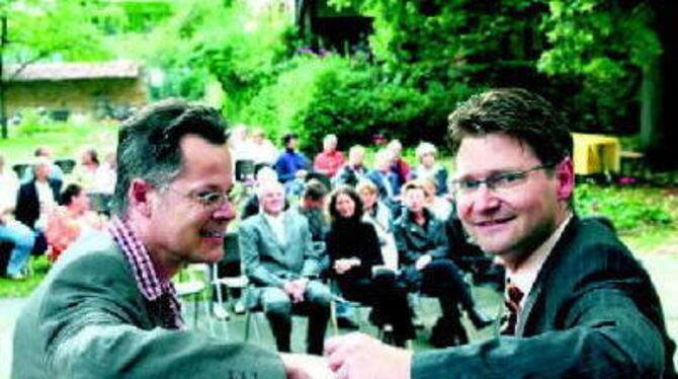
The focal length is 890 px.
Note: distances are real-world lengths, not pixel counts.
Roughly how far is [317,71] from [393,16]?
2470 millimetres

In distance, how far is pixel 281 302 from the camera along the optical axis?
749 cm

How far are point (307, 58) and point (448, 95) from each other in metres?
4.33

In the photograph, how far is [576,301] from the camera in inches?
57.7

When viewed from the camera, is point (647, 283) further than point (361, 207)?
No

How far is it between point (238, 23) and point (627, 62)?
17.5 m

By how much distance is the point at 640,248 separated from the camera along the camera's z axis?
12.3m

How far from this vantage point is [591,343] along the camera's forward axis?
1268 millimetres

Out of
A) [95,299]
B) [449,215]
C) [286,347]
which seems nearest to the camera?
[95,299]

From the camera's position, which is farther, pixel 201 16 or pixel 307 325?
pixel 201 16

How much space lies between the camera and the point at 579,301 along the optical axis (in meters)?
1.46

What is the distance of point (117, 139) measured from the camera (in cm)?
190

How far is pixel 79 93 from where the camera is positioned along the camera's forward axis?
6438 centimetres

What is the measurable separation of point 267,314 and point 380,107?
606 inches

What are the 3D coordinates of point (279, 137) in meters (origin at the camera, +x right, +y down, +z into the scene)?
(-1.54, -1.35, 23.20)

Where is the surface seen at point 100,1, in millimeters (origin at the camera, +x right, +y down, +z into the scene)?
(-10619, -8365, 39812)

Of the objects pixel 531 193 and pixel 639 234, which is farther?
pixel 639 234

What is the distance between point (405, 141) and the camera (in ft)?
74.7

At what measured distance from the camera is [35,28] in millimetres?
36812

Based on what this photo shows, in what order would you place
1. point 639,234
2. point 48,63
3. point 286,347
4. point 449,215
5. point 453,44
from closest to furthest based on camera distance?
point 286,347 → point 449,215 → point 639,234 → point 453,44 → point 48,63

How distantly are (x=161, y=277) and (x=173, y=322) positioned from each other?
0.12 meters

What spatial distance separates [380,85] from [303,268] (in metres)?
15.7

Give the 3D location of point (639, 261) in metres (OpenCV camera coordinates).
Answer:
(0.53, 0.13, 1.58)
